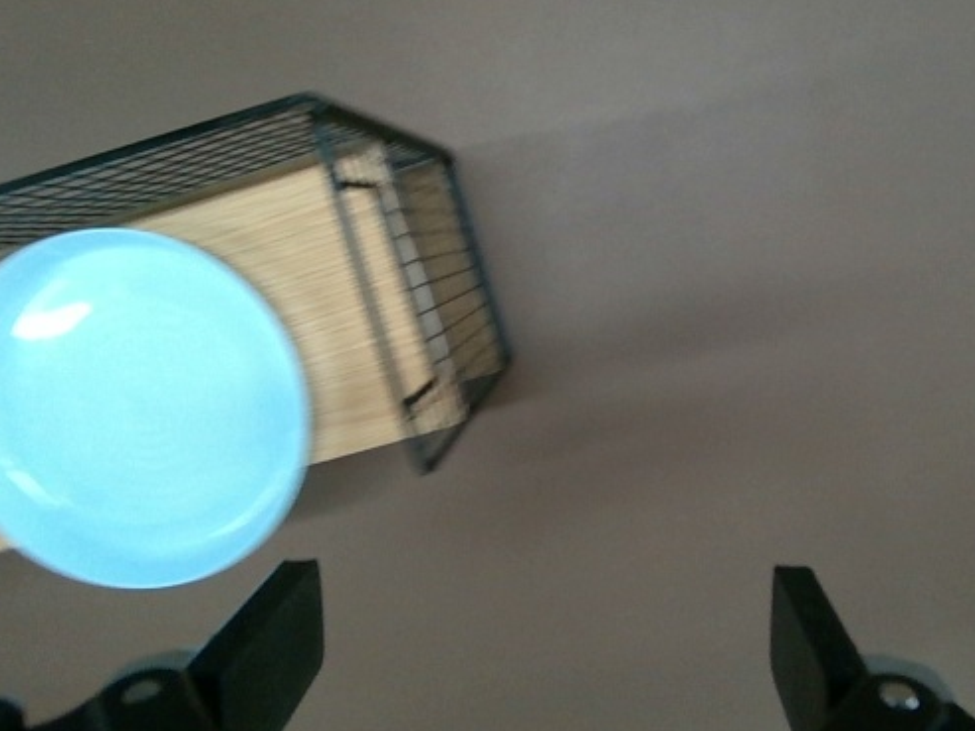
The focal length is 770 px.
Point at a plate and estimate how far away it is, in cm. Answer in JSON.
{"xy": [139, 401], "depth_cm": 38.5}
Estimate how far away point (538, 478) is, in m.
0.565
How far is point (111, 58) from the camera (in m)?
0.533
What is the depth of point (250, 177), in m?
0.385
